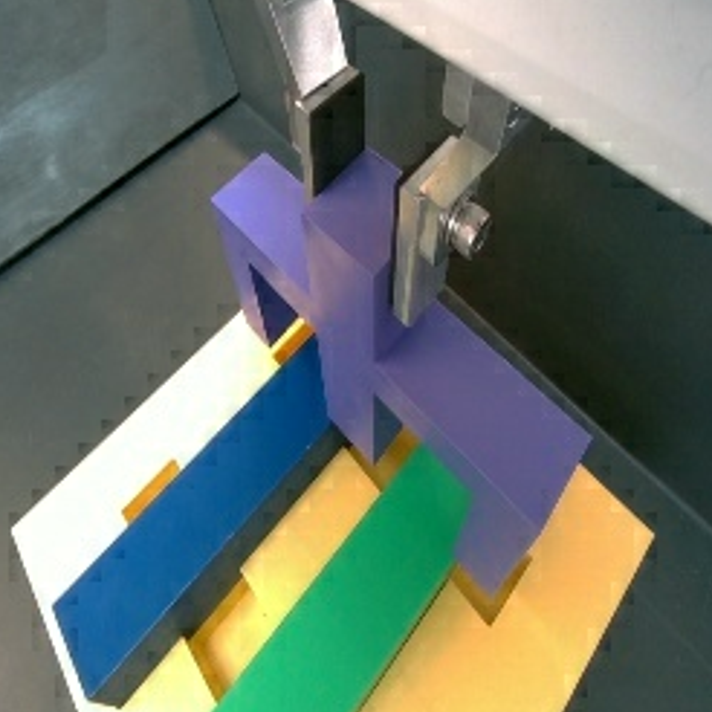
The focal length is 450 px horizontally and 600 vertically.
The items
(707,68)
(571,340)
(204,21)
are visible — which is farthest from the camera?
(204,21)

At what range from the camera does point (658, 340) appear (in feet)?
0.815

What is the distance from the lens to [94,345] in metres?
0.347

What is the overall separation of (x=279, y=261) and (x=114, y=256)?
28.0 cm

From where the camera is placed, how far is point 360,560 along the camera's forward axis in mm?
186

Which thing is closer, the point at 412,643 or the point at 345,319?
the point at 345,319

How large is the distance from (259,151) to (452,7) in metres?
0.393

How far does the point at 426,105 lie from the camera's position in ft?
0.949

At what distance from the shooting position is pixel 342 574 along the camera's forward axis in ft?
0.604

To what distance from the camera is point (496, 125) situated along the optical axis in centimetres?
10.2

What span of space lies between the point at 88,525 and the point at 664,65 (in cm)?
26.5

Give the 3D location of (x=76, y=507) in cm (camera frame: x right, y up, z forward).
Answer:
(-14.8, -6.0, 23.4)

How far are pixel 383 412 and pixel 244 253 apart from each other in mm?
79

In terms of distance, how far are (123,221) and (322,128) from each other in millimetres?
342

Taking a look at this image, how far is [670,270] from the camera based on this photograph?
0.228 m

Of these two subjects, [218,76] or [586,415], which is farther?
[218,76]

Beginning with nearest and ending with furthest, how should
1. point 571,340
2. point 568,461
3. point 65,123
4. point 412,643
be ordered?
1. point 568,461
2. point 412,643
3. point 571,340
4. point 65,123

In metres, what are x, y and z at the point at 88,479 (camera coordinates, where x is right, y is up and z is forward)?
(-0.146, -0.050, 0.242)

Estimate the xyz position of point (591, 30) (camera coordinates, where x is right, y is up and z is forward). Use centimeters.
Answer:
(3.2, 3.3, 6.1)

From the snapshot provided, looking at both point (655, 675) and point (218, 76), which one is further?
point (218, 76)

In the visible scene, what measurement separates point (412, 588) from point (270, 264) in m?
0.112

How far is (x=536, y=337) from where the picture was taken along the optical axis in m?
0.308

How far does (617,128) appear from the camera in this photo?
65mm
